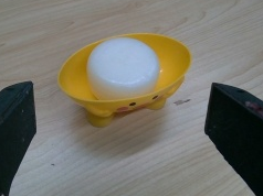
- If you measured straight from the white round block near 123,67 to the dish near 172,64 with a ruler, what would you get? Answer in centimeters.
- roughly 6.3 centimeters
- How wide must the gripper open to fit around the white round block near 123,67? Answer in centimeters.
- roughly 6.3 centimeters
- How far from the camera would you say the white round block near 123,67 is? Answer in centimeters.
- Its depth is about 20.6 centimeters.
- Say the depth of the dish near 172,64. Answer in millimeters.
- Depth: 239 millimeters.
